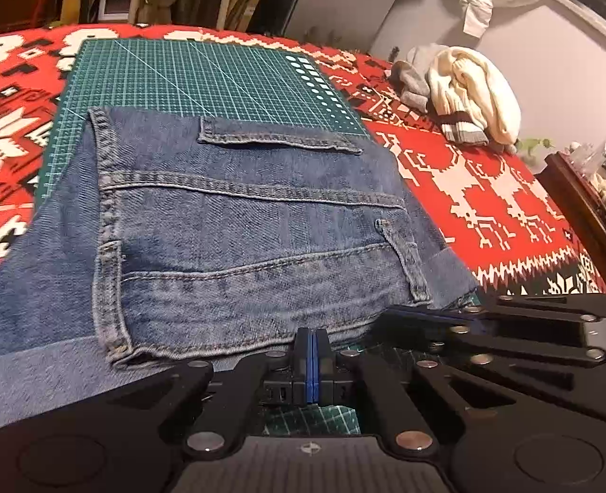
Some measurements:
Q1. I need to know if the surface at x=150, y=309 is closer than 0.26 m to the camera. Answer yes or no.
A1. yes

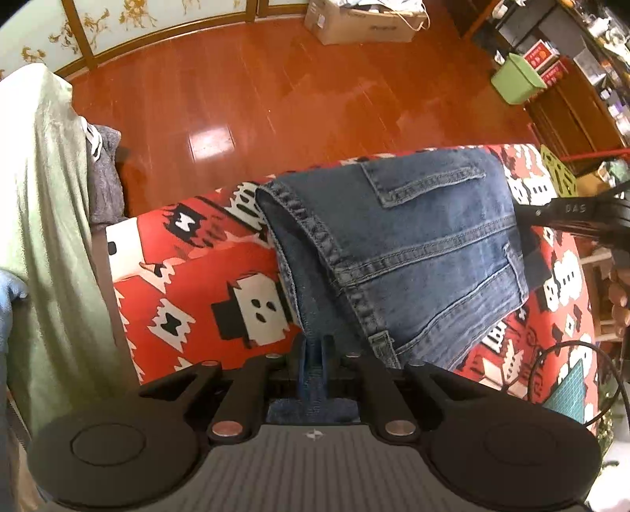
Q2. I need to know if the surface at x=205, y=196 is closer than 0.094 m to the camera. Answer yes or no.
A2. no

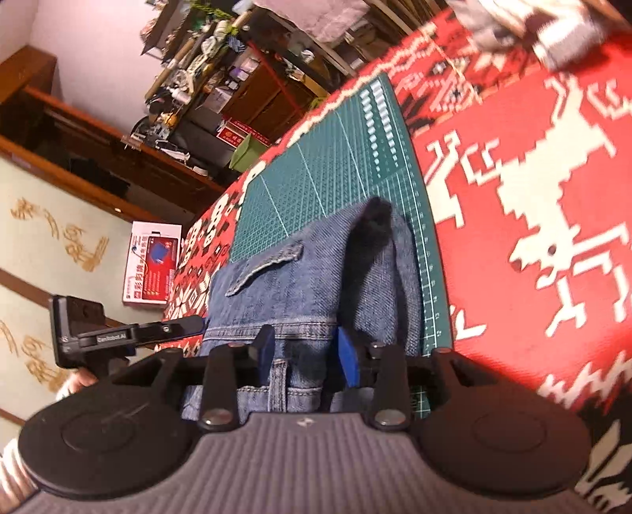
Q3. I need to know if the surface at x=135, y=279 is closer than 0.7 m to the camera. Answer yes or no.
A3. no

